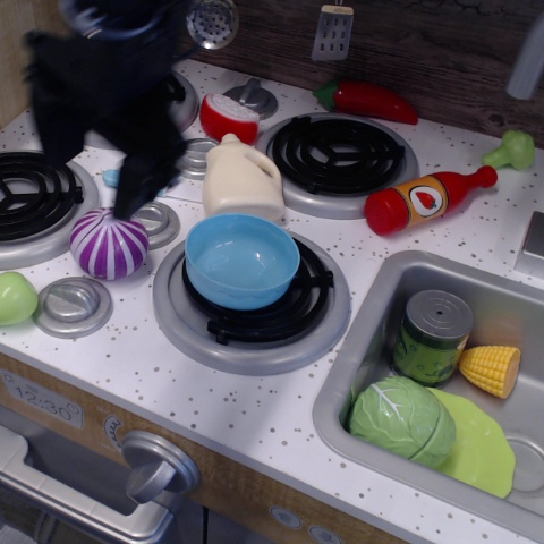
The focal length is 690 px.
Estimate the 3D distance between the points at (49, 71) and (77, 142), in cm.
5.1
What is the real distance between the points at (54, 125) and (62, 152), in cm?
2.5
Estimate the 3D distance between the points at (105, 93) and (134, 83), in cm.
1.4
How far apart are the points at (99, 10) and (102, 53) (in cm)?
1.9
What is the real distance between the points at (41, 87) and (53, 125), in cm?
2.2
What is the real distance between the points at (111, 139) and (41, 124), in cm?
4.3
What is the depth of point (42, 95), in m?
0.338
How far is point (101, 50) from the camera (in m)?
0.291
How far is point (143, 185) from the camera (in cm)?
33.0
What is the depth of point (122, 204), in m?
0.350
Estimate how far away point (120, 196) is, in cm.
34.6
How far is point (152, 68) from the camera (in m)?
0.316
